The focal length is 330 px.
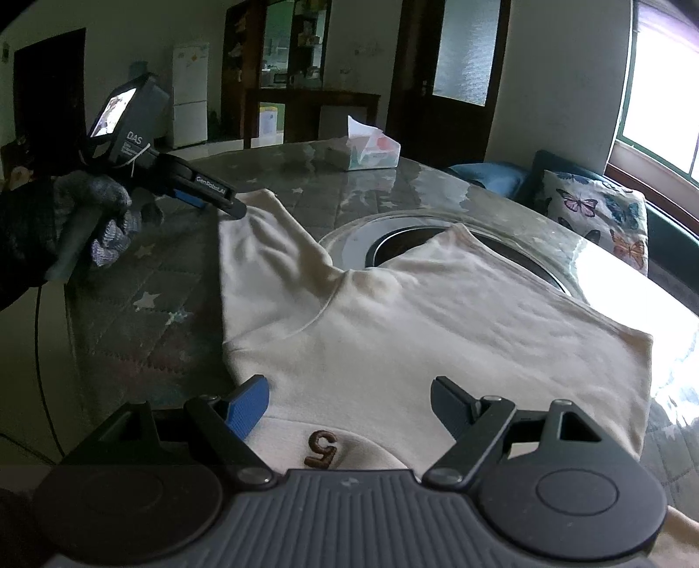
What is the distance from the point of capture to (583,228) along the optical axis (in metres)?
1.154

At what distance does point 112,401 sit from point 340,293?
0.592 ft

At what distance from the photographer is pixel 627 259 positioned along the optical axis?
1.053 metres

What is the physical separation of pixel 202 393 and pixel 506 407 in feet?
0.546

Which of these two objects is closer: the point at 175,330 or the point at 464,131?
the point at 175,330

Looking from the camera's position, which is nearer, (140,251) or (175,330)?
(175,330)

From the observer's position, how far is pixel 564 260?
387mm

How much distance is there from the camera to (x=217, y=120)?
3.871 meters

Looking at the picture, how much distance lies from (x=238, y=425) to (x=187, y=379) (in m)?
0.113

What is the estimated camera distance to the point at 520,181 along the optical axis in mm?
1471

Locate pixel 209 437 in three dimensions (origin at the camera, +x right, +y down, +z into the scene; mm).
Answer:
(-33, 32, 68)

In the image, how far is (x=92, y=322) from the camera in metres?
0.208

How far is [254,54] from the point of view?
3257 mm

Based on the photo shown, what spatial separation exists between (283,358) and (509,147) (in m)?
2.089

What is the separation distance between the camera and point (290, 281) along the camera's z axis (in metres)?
0.266

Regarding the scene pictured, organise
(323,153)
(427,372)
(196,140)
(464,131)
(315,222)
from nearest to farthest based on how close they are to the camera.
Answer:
(427,372), (315,222), (323,153), (464,131), (196,140)

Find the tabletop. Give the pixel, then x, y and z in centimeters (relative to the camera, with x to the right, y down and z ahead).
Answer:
(393, 238), at (5.2, -7.5, 37.0)

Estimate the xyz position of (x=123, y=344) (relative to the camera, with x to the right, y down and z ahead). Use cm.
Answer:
(-16.6, 3.0, 19.7)
